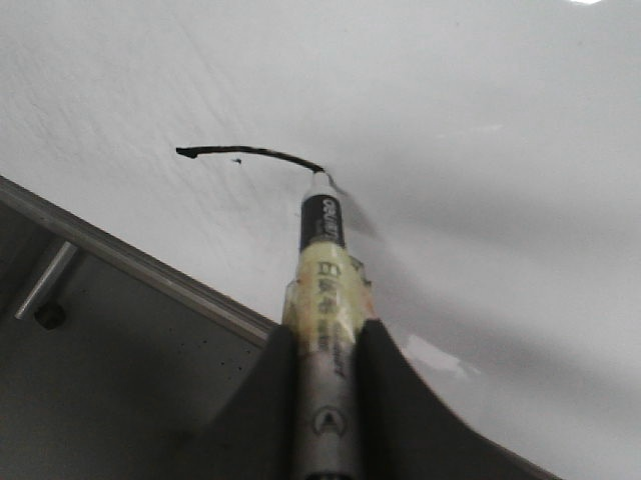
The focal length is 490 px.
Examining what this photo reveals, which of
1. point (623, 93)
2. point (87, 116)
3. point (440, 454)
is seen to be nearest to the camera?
point (440, 454)

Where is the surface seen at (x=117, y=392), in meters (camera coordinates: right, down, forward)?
(-0.479, 0.377, 1.144)

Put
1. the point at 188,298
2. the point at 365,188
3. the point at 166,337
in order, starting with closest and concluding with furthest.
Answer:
the point at 365,188, the point at 188,298, the point at 166,337

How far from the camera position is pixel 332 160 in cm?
18.3

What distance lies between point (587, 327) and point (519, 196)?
0.05m

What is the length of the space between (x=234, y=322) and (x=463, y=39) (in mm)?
179

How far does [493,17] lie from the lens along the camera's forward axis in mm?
135

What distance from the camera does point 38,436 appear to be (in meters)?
1.15

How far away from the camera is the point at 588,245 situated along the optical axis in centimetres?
15.4

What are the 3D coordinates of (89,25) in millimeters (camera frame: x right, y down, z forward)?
(-97, -84, 204)

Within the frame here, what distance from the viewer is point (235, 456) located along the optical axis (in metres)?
0.07

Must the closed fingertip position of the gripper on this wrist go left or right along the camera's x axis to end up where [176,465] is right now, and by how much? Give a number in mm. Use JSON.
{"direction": "left", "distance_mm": 20}

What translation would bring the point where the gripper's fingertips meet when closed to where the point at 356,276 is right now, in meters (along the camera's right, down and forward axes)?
(0.008, -0.019, 0.016)

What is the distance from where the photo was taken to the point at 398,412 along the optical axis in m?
0.08

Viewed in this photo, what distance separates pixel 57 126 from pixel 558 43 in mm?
226

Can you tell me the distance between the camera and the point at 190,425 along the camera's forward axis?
108.8 centimetres

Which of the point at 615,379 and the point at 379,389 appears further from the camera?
the point at 615,379

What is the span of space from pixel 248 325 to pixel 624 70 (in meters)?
0.20

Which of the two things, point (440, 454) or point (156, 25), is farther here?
point (156, 25)

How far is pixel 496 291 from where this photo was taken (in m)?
0.18

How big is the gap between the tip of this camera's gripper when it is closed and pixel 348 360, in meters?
0.01

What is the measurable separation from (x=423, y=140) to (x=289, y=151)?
54 mm

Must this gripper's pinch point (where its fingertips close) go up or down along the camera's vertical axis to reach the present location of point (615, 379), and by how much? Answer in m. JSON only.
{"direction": "down", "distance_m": 0.020}

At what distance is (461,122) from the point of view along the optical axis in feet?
0.50

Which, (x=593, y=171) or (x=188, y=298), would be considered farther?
(x=188, y=298)

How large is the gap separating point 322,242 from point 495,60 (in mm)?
72

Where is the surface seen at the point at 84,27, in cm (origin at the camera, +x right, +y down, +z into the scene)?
(-10.0, -8.4, 20.6)
